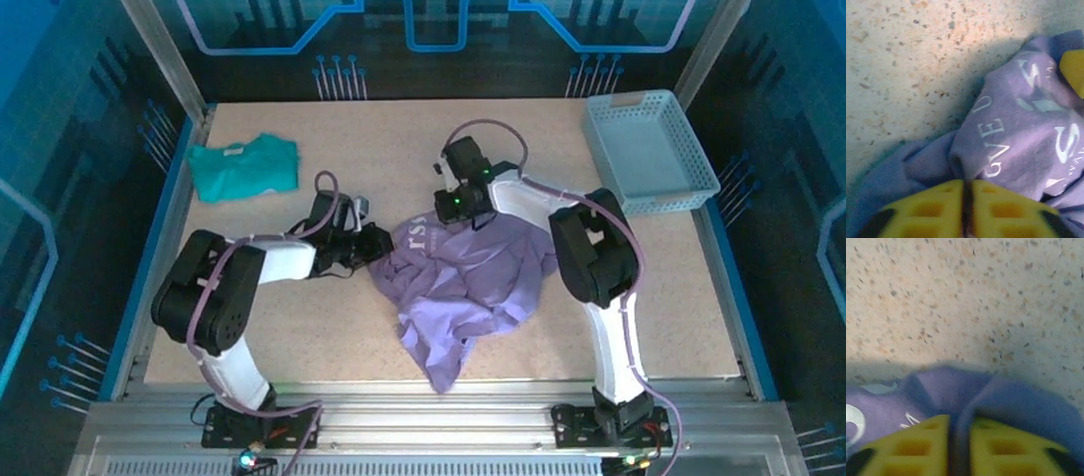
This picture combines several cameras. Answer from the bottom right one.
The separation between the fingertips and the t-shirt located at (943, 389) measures two centimetres.
